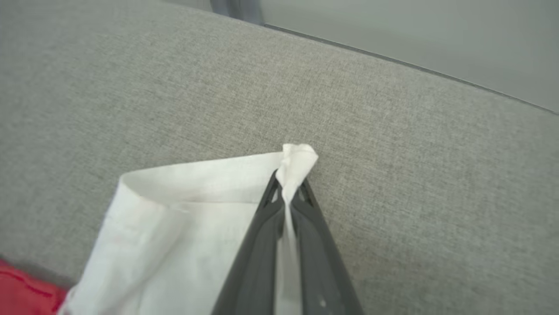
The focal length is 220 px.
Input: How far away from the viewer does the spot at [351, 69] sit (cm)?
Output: 14.1
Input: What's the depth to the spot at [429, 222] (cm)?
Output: 10.8
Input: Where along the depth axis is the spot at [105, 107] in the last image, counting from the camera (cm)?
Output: 13.0
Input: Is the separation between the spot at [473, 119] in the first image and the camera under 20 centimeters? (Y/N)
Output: Y
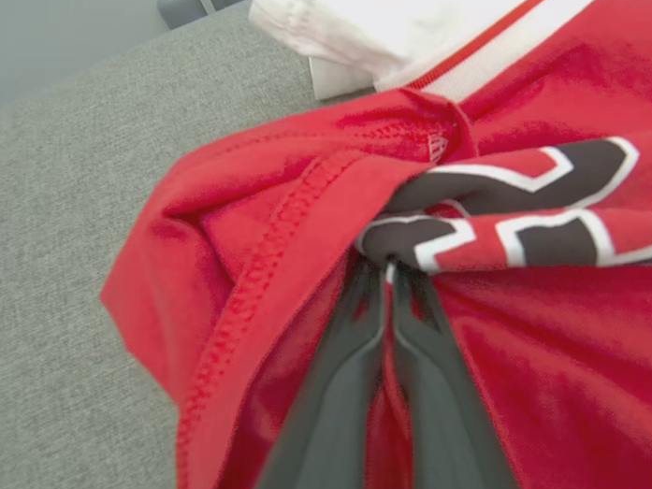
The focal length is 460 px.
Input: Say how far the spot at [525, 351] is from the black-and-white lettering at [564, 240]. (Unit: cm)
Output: 3.4
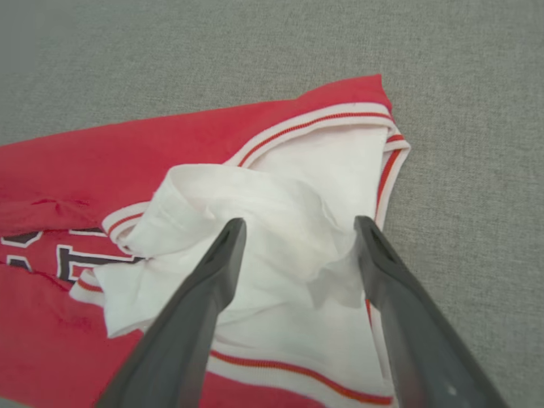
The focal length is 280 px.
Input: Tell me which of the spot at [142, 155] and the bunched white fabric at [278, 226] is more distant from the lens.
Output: spot at [142, 155]
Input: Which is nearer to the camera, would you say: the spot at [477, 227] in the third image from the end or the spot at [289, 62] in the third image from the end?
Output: spot at [477, 227] in the third image from the end
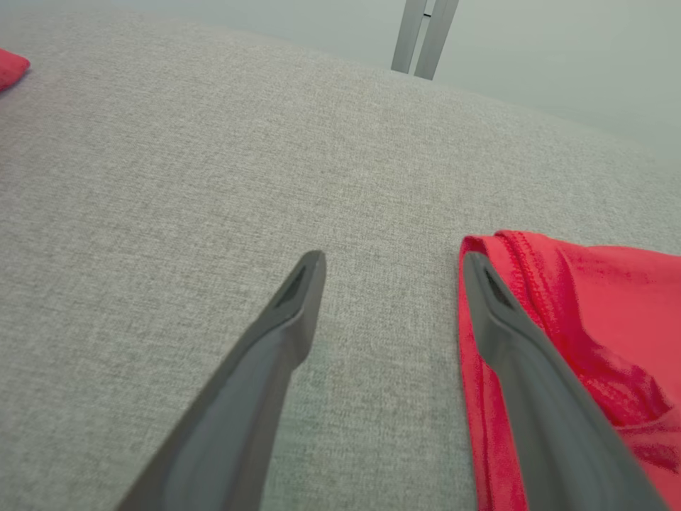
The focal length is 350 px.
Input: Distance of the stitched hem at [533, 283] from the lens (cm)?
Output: 13.8
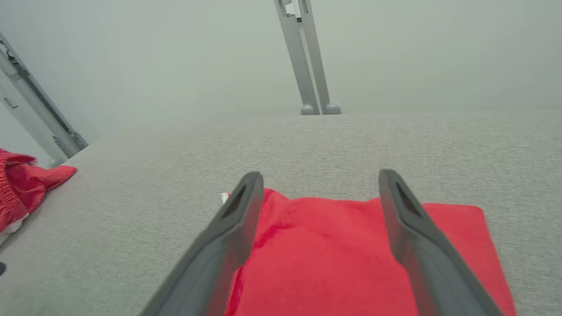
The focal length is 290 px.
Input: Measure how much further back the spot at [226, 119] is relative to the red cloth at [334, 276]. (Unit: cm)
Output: 36.0
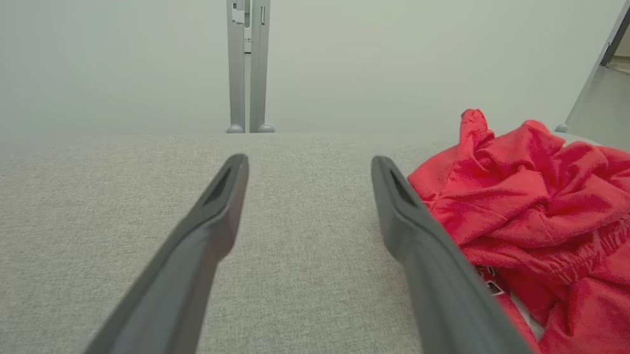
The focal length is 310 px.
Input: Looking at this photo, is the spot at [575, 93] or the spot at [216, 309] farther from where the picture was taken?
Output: spot at [575, 93]
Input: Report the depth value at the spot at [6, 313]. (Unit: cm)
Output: 18.8
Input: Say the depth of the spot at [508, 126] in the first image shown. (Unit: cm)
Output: 12.8
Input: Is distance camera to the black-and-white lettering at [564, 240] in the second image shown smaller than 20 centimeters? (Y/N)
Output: Y
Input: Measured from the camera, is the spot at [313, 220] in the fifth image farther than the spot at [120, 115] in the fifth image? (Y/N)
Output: N
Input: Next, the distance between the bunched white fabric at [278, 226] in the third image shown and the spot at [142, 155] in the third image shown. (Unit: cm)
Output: 10.0
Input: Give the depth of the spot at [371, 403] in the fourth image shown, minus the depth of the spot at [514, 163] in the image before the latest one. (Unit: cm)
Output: -14.7
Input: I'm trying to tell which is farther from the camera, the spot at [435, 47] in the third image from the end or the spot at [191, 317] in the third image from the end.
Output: spot at [435, 47] in the third image from the end
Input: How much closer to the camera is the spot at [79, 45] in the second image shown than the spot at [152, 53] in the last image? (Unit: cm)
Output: 7.7
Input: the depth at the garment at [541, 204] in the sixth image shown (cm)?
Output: 19.7
